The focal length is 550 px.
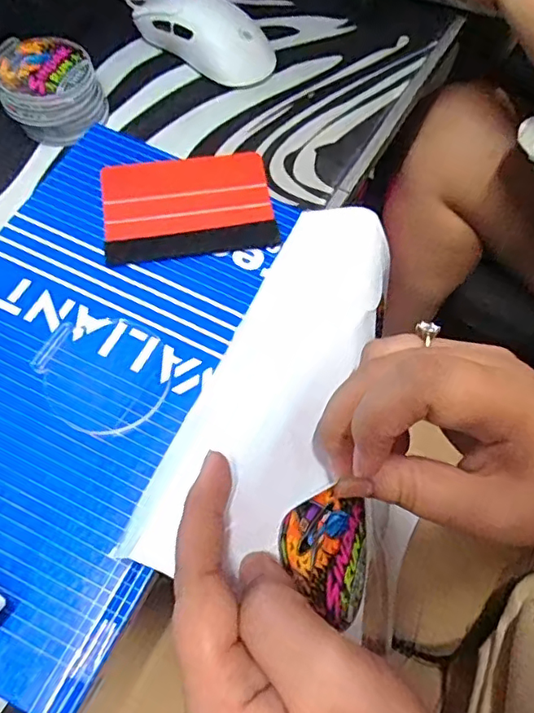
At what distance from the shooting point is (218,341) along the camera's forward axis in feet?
0.997

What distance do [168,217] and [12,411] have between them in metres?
0.140

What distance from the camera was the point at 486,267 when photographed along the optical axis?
2.335 feet

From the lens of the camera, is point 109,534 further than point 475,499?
Yes

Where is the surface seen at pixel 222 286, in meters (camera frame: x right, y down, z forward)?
(-0.025, -0.040, 0.319)

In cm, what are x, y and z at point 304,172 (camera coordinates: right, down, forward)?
(2.6, -13.0, 39.4)

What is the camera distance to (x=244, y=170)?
350 millimetres

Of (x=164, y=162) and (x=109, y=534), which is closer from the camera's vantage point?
(x=109, y=534)

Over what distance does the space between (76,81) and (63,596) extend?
0.332 metres

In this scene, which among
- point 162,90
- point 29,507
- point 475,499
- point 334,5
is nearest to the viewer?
point 475,499

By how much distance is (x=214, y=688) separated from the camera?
0.154 meters

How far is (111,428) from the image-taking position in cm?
27.9

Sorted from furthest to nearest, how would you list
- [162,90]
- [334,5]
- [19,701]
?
[334,5] → [162,90] → [19,701]

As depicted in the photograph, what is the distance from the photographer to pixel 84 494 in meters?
0.266

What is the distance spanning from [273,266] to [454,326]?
52.0cm

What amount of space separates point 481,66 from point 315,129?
0.268 meters

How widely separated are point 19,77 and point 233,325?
9.60 inches

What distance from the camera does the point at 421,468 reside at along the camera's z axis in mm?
206

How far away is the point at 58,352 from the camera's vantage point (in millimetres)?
298

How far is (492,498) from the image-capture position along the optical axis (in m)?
0.195

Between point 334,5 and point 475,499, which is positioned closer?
point 475,499

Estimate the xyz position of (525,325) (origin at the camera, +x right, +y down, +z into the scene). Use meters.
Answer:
(0.347, -0.041, 0.729)

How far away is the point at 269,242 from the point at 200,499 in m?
0.186
